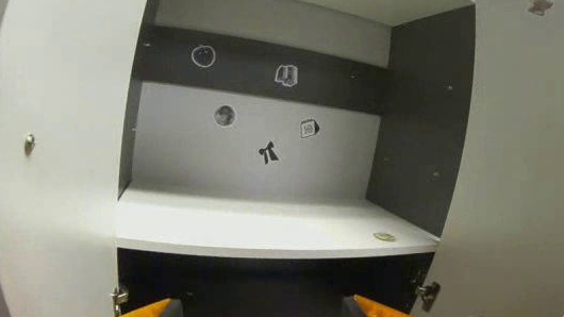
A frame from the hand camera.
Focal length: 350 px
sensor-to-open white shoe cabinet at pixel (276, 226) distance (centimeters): 49.8
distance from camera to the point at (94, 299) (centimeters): 24.6
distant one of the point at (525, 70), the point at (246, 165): point at (246, 165)
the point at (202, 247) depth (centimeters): 38.9
